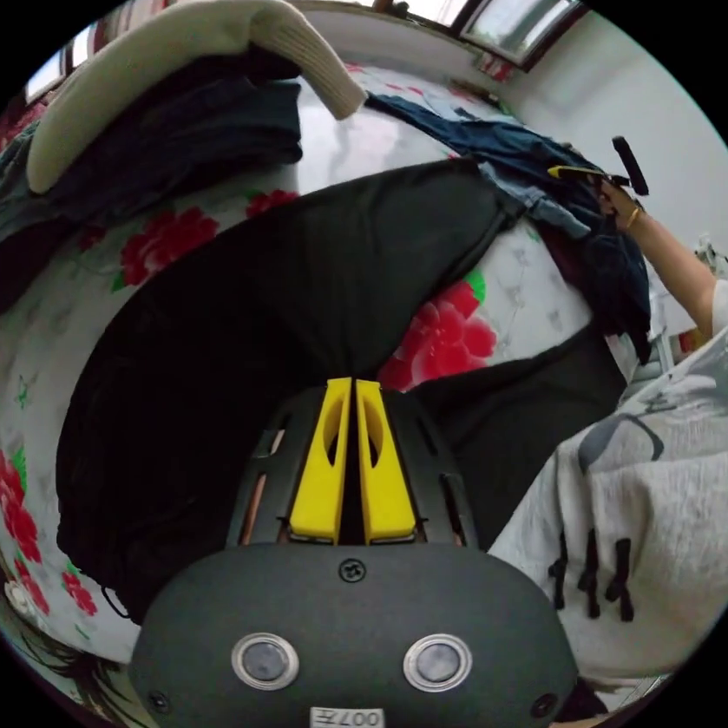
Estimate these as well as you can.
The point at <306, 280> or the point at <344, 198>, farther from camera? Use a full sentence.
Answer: Comparing the point at <344, 198> and the point at <306, 280>, the more distant object is the point at <344, 198>.
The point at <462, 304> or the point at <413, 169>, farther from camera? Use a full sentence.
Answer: Comparing the point at <413, 169> and the point at <462, 304>, the more distant object is the point at <413, 169>.
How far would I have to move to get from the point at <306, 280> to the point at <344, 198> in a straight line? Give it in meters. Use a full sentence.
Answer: The 3D distance between the point at <306, 280> and the point at <344, 198> comes to 0.136 m.
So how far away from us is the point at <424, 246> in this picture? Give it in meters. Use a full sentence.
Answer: The camera's distance to the point at <424, 246> comes out to 0.267 m.
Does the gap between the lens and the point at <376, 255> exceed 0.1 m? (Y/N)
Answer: Y
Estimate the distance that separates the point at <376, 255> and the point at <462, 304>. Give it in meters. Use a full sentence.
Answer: The direct distance between the point at <376, 255> and the point at <462, 304> works out to 0.113 m.
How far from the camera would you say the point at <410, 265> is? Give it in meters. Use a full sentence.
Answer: From the lens, the point at <410, 265> is about 0.253 m away.
